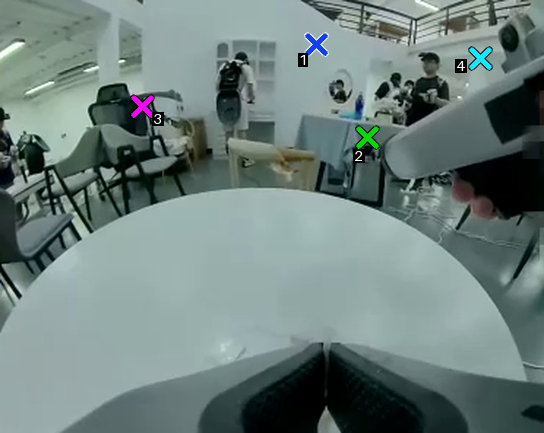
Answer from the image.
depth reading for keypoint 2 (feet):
4.6
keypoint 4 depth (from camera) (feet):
8.1
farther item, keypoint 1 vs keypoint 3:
keypoint 1
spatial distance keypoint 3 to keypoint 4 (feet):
18.0
